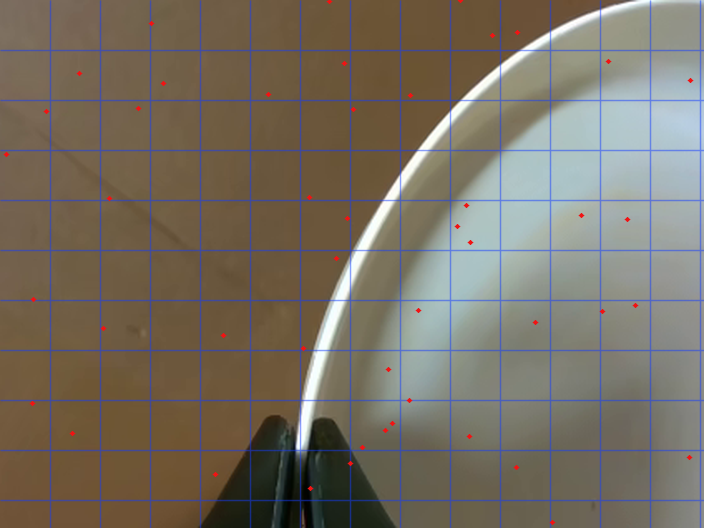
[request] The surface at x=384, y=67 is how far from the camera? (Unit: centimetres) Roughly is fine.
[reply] Its depth is about 51 cm.
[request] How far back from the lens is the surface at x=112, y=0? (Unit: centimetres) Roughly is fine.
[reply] Depth: 41 cm.
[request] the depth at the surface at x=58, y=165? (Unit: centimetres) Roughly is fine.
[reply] Roughly 44 cm.
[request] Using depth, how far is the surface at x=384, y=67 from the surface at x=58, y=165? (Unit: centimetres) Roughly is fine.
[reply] Somewhere around 31 cm.
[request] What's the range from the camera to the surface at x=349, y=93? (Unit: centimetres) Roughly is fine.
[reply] Roughly 51 cm.
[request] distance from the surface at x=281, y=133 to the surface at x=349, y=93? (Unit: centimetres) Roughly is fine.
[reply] Roughly 7 cm in a straight line.
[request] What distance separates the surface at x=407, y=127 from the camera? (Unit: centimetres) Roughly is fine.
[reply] Somewhere near 54 cm.
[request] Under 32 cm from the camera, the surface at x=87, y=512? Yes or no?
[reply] no
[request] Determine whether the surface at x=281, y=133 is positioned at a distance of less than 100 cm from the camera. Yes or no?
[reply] yes
